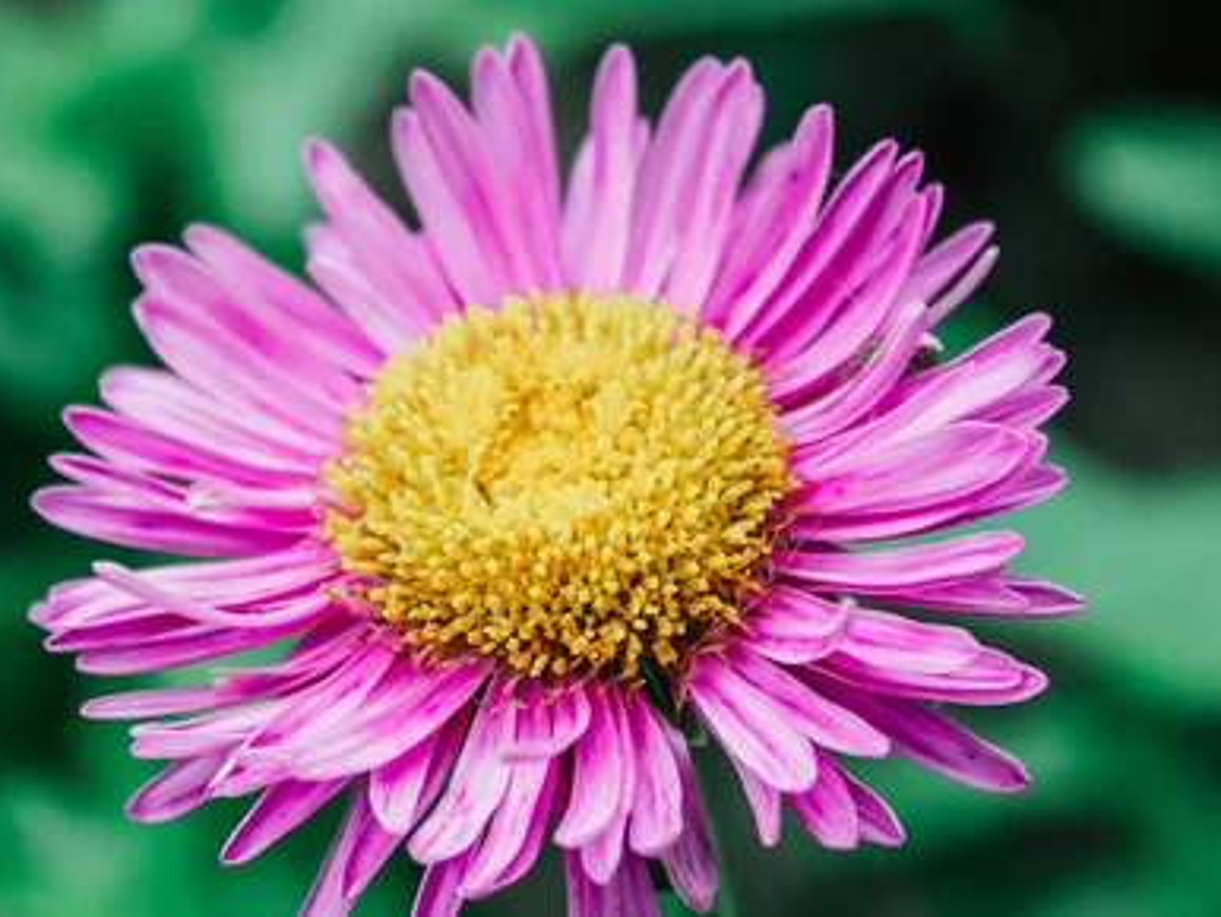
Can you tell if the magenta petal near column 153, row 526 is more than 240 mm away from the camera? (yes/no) no
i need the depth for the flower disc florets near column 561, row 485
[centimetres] 13.2 cm
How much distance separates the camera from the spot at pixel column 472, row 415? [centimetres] 13.4 cm
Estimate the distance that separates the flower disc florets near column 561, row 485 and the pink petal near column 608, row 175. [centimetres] 1.5 cm
